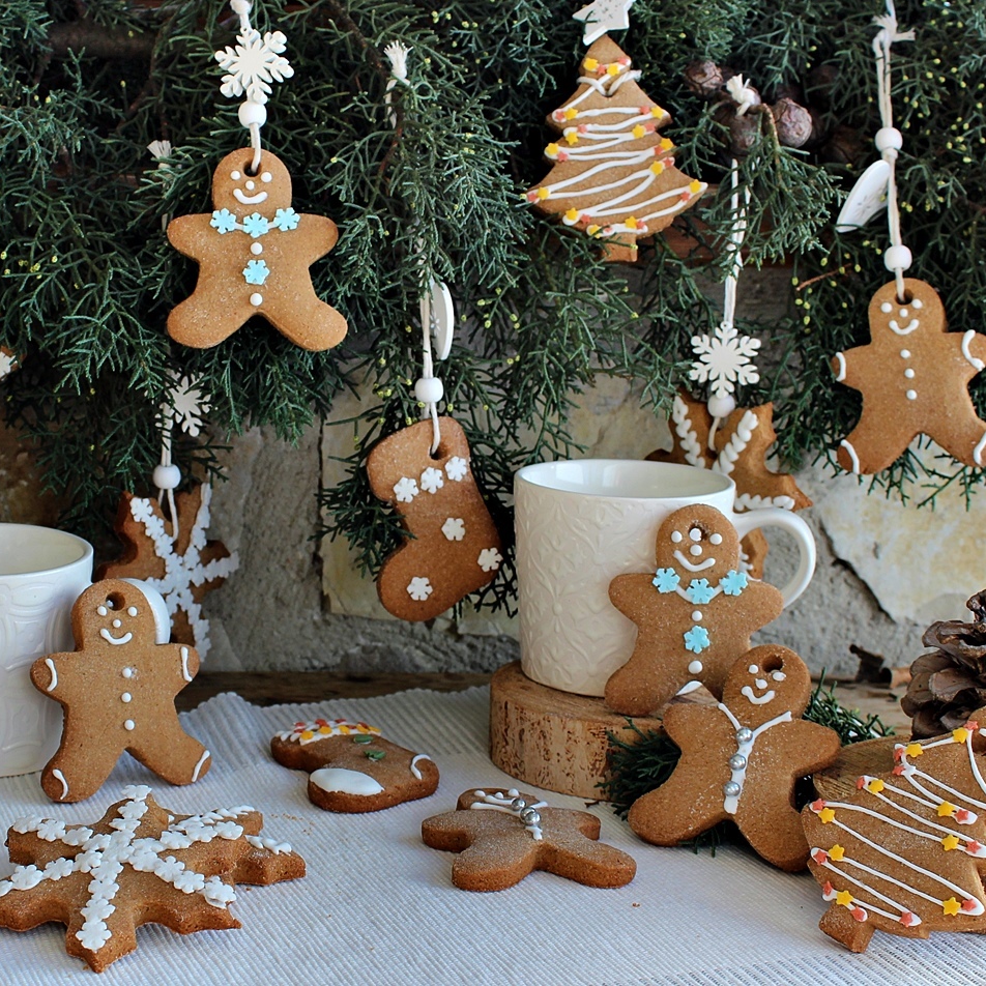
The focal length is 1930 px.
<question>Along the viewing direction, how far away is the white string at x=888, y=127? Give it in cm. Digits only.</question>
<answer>77.9</answer>
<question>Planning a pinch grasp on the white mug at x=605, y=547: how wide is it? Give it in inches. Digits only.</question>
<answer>3.1</answer>
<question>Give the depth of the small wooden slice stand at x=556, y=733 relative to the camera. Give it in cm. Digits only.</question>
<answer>74.4</answer>
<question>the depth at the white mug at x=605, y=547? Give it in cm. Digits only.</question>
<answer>73.8</answer>
